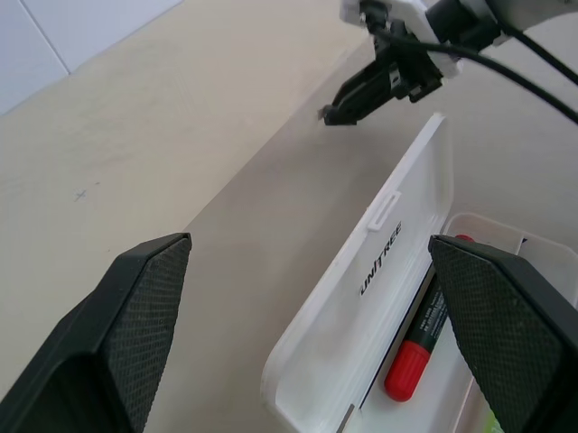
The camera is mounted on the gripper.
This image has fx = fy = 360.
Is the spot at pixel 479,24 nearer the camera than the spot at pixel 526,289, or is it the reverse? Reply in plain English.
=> Closer: the spot at pixel 526,289
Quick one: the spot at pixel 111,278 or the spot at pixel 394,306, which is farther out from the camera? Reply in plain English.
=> That would be the spot at pixel 394,306.
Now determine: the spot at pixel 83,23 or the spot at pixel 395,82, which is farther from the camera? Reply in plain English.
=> The spot at pixel 83,23 sits farther back.
